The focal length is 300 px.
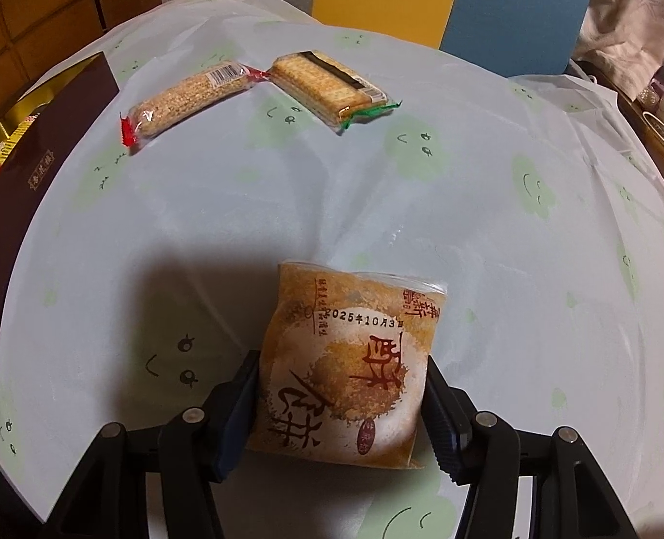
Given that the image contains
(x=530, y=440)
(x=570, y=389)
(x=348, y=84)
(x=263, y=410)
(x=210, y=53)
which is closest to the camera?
(x=530, y=440)

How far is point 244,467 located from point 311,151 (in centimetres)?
16.9

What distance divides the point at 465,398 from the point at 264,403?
2.59 inches

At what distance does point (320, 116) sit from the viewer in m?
0.18

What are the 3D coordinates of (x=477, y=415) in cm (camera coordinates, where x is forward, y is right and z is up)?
(7.1, 4.2, -4.2)

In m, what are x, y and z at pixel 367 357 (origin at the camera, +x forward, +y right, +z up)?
(0.092, 0.011, -0.028)

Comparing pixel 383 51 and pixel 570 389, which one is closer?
pixel 570 389

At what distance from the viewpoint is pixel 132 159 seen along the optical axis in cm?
15.8

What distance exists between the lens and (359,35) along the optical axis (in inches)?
10.48

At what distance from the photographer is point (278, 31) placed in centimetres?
25.9

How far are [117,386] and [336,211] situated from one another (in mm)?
141

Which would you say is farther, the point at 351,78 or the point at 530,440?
the point at 351,78

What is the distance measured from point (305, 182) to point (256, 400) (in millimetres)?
115

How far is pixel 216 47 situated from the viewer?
0.23 metres

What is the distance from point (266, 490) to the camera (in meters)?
0.09

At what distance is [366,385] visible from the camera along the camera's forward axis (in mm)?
88

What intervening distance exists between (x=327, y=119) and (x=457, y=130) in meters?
0.10

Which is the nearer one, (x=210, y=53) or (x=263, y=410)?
(x=263, y=410)

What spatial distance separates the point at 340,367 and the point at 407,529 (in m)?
0.09

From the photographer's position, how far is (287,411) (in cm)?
8.6

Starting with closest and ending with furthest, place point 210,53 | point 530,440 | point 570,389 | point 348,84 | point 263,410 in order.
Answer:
point 530,440, point 263,410, point 570,389, point 348,84, point 210,53

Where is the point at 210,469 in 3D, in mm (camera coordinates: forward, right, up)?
(57, -31, -49)

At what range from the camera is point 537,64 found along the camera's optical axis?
0.52m
